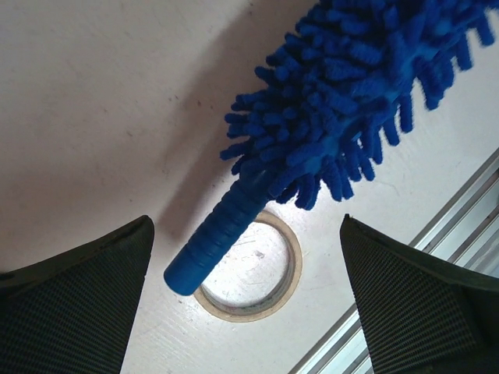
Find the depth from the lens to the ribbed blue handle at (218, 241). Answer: Approximately 7.2 in.
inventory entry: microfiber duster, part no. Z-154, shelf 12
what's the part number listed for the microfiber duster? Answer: the part number listed is Z-154.
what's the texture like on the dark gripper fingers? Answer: fine parallel ridges
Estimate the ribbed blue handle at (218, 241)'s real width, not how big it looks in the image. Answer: Approximately 0.9 in.
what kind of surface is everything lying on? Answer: a flat, pale, speckled surface
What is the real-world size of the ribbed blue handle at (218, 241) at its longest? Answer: Approximately 3.5 in.
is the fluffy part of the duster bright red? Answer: no, it's blue
